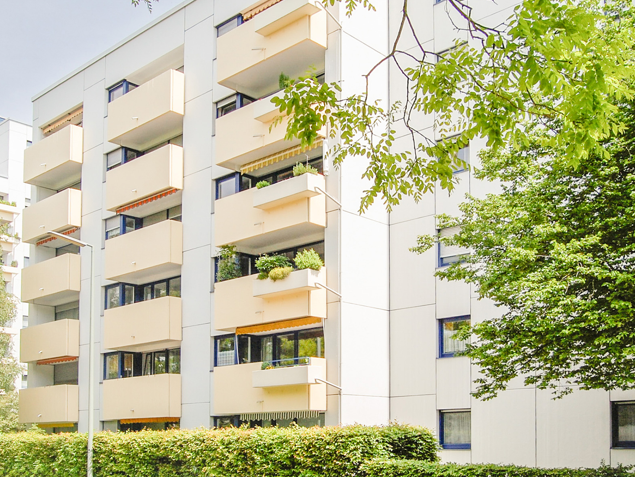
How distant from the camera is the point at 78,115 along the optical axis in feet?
120

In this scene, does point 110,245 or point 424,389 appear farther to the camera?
point 110,245

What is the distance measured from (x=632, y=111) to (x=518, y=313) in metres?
5.70

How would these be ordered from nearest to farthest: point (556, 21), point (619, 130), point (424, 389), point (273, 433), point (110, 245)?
point (556, 21) < point (619, 130) < point (273, 433) < point (424, 389) < point (110, 245)

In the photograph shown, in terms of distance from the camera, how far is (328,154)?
39.2ft

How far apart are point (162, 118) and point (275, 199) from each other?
821 cm

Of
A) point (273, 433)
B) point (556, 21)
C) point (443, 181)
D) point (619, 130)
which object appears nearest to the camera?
point (556, 21)

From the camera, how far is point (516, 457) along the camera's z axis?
20.9 m

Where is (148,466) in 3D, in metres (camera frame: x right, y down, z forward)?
(-4.72, 6.36, 22.50)

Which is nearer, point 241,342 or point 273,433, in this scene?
point 273,433

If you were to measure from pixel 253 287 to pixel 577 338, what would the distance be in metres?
12.5

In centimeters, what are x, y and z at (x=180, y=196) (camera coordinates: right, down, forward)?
(-514, -157, 3021)

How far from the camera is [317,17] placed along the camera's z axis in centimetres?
2511

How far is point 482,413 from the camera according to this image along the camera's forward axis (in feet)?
71.7

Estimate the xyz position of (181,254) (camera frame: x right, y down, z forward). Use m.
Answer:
(-4.92, 0.56, 29.23)

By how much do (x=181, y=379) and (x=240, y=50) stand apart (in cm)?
1153

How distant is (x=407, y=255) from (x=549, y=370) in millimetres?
9272

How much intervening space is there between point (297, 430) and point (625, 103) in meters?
10.4

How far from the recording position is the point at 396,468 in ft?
55.9

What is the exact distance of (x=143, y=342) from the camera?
29473 mm

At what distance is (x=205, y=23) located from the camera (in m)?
29.9

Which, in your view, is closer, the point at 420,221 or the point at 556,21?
the point at 556,21

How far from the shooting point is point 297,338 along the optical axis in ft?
83.2
